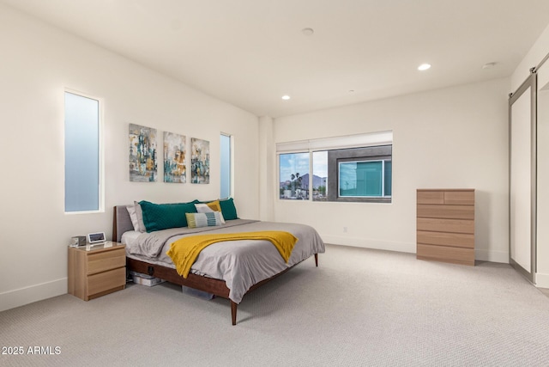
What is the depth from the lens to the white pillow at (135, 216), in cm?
343.0
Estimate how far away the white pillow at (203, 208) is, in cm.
413.1
